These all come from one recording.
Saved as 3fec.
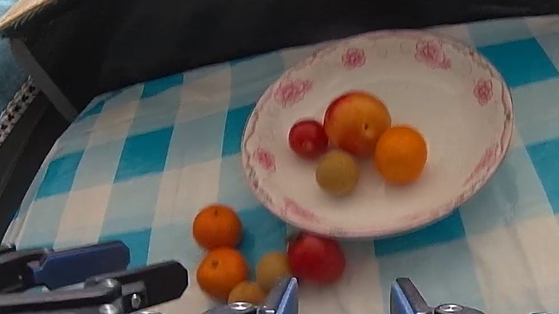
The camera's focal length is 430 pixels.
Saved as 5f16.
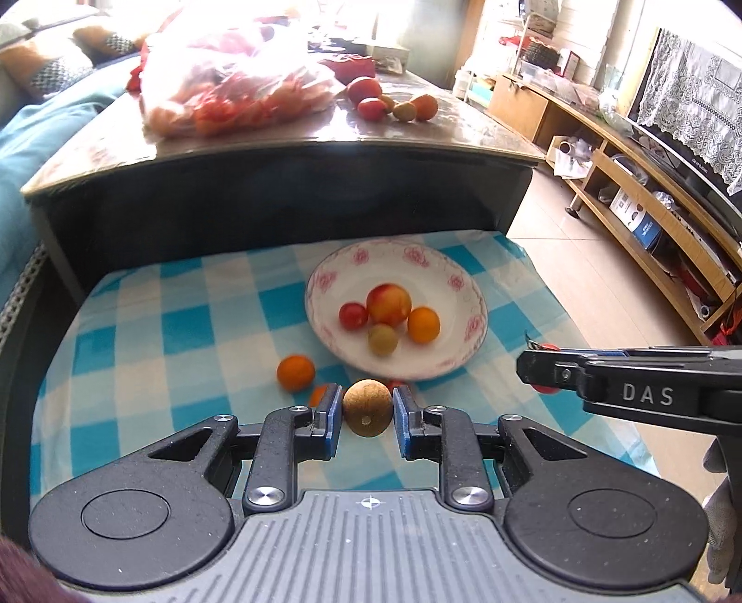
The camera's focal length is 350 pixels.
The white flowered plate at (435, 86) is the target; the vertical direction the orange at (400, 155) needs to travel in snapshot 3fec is up.
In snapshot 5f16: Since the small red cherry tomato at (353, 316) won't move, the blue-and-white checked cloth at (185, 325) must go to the right in the image to meet it.
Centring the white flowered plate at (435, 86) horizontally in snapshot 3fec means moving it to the left.
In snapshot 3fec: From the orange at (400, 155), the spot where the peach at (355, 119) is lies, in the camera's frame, 2.6 centimeters left, 2.4 centimeters up and 1.4 centimeters forward.
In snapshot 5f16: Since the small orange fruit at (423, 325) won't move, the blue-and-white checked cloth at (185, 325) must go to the right in the image to meet it.
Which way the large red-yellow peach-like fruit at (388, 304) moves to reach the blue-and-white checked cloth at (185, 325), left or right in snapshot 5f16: left.
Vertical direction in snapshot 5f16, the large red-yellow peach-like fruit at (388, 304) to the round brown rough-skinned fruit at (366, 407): down.
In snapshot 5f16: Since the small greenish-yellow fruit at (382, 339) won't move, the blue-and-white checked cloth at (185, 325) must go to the right in the image to meet it.
